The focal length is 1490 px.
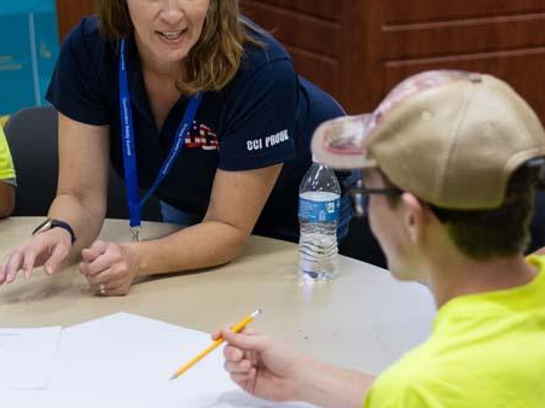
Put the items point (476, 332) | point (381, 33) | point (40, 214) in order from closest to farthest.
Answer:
point (476, 332), point (40, 214), point (381, 33)

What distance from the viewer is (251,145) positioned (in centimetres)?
279

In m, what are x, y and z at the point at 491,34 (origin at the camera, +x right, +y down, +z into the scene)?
(0.77, -0.60, 5.40)

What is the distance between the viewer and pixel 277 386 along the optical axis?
2.13 meters

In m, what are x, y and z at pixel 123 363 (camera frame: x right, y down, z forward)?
(-0.23, 0.25, 2.29)

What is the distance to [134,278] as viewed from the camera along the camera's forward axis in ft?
8.66

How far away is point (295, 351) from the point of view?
2160 millimetres

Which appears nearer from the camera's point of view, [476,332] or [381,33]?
[476,332]

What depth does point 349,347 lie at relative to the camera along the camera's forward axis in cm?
238

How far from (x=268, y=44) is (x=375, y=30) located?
2404 mm

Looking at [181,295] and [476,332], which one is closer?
[476,332]

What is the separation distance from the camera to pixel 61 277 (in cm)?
271

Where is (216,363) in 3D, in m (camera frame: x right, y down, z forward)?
(-0.09, 0.24, 2.29)

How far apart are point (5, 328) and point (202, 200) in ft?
2.23

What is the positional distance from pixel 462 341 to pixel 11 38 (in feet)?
15.0

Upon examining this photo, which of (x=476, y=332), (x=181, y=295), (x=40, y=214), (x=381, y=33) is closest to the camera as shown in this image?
(x=476, y=332)

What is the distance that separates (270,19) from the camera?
19.2ft

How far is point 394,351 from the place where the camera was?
237 cm

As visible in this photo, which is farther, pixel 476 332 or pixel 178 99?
pixel 178 99

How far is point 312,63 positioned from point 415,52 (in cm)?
40

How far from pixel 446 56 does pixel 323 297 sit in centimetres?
290

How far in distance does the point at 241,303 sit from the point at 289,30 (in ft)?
10.6

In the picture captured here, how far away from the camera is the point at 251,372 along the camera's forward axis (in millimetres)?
2143
